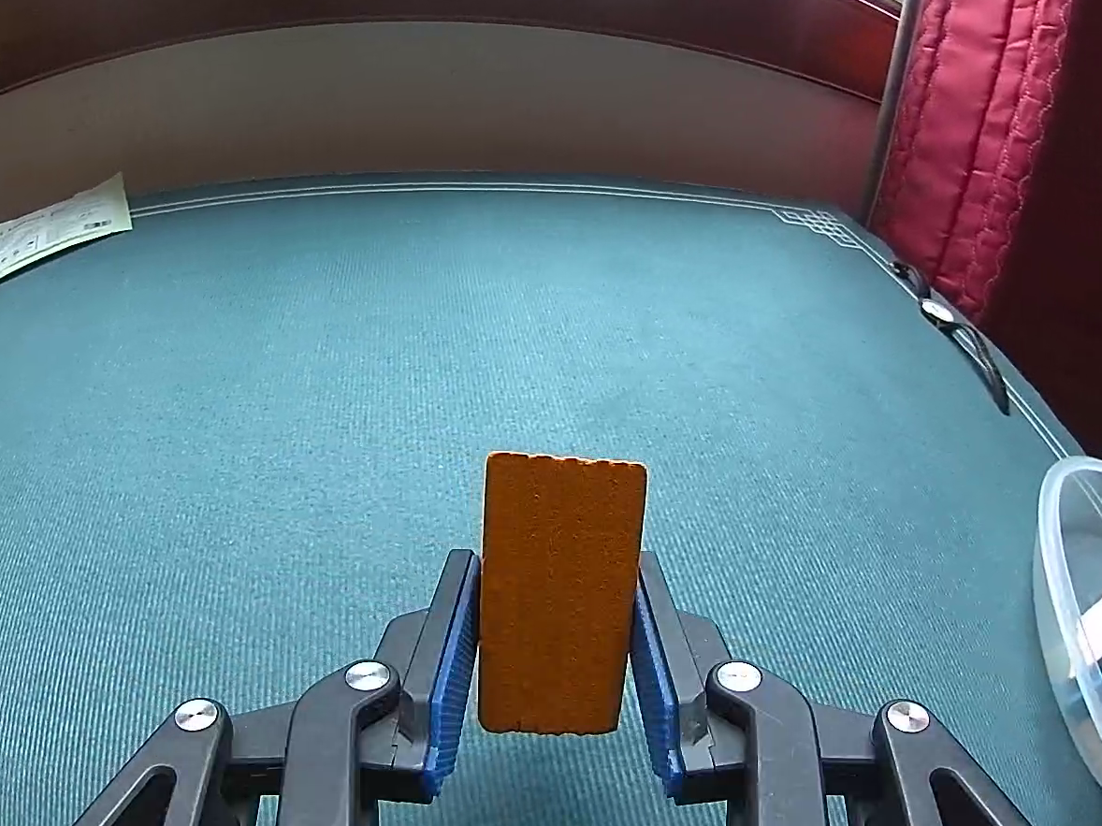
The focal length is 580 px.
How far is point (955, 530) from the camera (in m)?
0.217
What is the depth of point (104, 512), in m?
0.165
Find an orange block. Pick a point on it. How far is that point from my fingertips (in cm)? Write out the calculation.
Where the fingertips would meet: pixel (546, 566), depth: about 13.1 cm
Orange block: pixel (559, 560), depth: about 10.3 cm
Forward = object depth - fingertip depth = 10.3 - 13.1 = -2.8 cm
Right of the fingertips: about 0.2 cm
Down from the fingertips: about -0.8 cm
Straight-line distance = sqrt(forward^2 + right^2 + down^2) = sqrt((-2.8)^2 + 0.2^2 + (-0.8)^2) = 2.9 cm
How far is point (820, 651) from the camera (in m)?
0.170
